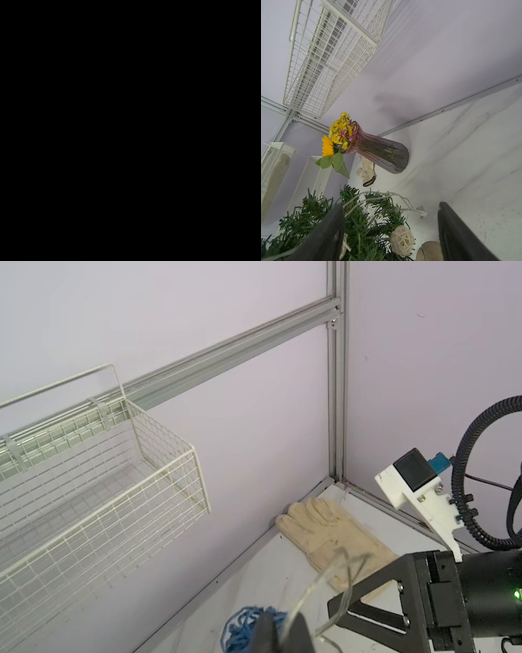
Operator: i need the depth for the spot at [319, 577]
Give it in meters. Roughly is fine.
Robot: 0.70m
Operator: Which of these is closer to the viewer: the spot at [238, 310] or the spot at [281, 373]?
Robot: The spot at [238, 310]
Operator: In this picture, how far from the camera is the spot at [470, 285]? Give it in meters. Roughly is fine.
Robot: 0.51m
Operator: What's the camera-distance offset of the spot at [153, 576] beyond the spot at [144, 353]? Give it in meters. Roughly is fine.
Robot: 0.16m
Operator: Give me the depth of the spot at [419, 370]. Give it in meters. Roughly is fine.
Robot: 0.63m
